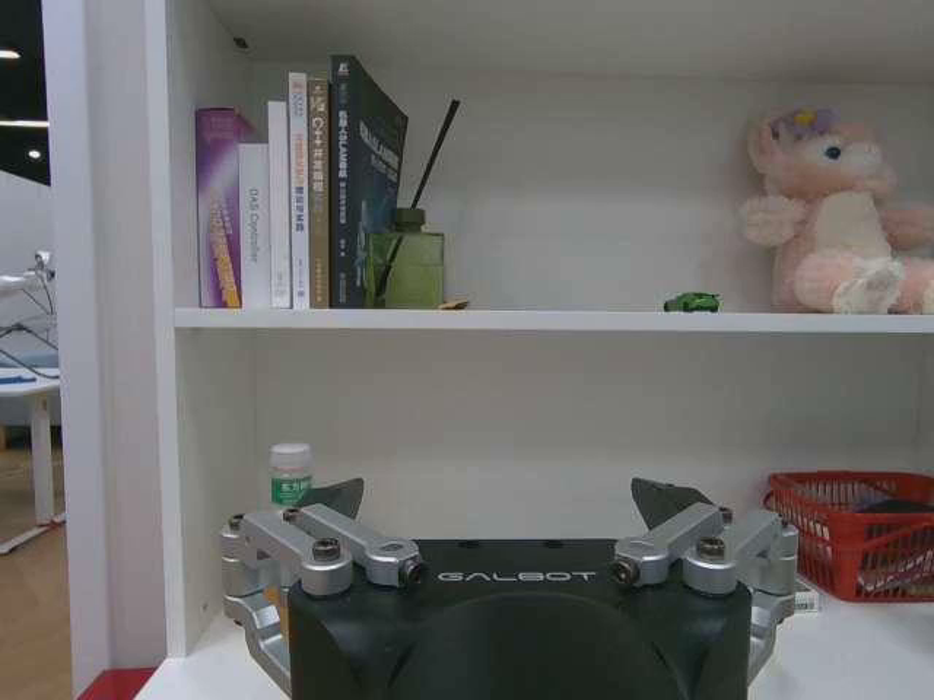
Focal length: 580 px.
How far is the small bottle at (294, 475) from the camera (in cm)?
56.5
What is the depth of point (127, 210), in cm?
76.0
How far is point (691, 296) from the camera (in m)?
0.60
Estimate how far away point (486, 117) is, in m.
0.77
